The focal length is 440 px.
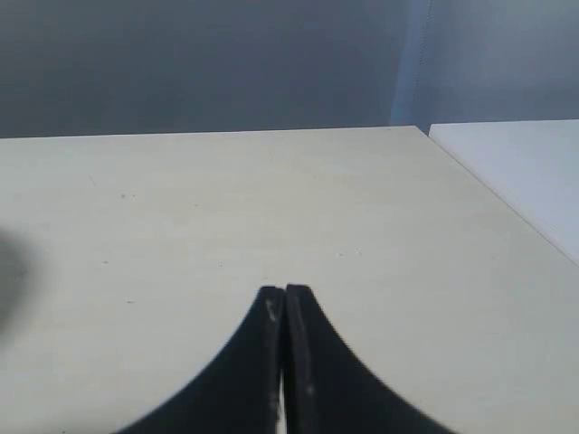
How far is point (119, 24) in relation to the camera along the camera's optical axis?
71.3 cm

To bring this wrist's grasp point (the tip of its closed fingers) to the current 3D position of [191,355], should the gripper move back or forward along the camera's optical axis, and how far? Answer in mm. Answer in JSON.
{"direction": "forward", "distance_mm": 203}

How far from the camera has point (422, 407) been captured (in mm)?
297

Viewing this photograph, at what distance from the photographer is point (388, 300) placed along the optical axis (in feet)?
1.236

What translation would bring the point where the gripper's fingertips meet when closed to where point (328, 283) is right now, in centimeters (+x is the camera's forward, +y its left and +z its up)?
(27.1, -3.6, -4.4)

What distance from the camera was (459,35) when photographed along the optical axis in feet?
2.648

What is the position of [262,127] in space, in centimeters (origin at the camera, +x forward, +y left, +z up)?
(84.0, 4.8, 13.3)

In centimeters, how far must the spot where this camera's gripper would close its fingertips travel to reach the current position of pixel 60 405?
24.4

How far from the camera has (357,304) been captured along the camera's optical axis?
371mm

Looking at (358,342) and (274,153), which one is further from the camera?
(274,153)

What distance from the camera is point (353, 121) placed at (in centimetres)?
86.7

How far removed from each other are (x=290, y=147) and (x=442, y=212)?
8.87 inches

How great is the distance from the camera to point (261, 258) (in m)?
0.416

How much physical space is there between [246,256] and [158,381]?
141 mm

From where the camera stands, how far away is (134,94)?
771 mm

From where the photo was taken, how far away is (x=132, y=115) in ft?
2.584

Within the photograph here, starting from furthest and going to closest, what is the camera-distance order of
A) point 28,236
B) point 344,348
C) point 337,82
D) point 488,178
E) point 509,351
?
1. point 337,82
2. point 488,178
3. point 28,236
4. point 509,351
5. point 344,348

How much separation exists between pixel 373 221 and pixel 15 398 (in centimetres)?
34.0

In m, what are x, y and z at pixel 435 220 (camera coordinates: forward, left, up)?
(0.480, -0.158, -0.025)

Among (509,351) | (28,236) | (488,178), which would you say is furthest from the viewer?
(488,178)

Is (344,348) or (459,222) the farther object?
(459,222)

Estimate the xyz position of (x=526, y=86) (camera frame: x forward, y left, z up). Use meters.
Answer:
(0.868, -0.460, 0.214)

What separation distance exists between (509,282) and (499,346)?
0.262ft

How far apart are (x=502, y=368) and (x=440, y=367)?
0.045 m

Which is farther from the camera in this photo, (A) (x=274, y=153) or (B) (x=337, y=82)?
(B) (x=337, y=82)

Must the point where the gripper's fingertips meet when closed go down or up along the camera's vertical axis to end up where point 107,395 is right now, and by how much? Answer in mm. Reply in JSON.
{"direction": "down", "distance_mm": 98}

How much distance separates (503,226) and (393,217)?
0.376 feet
